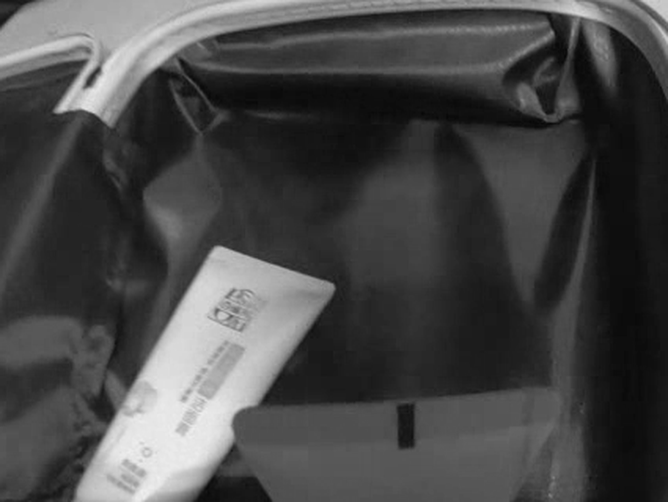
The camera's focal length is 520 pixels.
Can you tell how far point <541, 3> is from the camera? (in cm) Roughly 16.4 centimetres from the viewpoint.
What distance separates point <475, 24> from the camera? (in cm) Maybe 17.9 centimetres.
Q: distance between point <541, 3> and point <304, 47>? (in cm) Somewhere around 10.0 centimetres.
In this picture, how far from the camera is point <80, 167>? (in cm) Around 17.2 centimetres.
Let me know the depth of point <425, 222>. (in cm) 19.5 centimetres or so.
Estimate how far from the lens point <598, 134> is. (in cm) Looks like 18.4 centimetres.
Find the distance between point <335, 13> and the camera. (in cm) Roughly 19.0 centimetres from the viewpoint.
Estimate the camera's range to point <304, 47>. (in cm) The depth is 20.0 centimetres.
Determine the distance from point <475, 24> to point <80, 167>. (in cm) roughly 16.6 centimetres
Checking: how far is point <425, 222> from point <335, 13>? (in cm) 10.7 centimetres
